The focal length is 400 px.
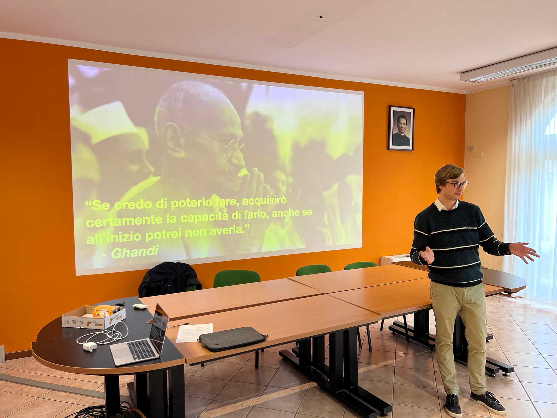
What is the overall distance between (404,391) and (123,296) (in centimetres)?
298

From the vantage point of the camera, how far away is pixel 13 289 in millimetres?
3881

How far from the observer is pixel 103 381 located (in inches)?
134

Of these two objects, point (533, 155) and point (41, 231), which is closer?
point (41, 231)

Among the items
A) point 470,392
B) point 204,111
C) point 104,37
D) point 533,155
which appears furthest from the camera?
point 533,155

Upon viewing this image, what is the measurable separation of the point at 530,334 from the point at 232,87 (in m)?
4.33

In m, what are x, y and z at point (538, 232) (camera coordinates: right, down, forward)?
(3.55, 0.32, 5.45)

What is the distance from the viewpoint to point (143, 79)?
14.2ft

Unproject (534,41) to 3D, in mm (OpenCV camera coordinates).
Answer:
(2675, -1748, 4168)

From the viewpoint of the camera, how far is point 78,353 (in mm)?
2092

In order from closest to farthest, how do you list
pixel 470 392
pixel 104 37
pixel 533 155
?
pixel 470 392 < pixel 104 37 < pixel 533 155

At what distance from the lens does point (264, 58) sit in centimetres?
462

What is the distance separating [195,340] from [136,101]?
2967 millimetres

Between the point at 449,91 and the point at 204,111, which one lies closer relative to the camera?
the point at 204,111

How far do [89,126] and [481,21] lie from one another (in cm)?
388

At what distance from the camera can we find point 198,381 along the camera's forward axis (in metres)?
3.37

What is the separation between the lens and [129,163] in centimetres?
429

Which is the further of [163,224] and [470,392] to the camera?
[163,224]

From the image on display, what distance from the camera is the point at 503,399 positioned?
3.01 m

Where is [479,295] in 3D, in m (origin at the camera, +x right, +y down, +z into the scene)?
(1.44, 0.62, 2.86)

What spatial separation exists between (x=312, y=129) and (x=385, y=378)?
10.5 ft

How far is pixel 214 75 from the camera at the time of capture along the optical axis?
184 inches

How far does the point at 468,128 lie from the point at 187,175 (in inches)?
183
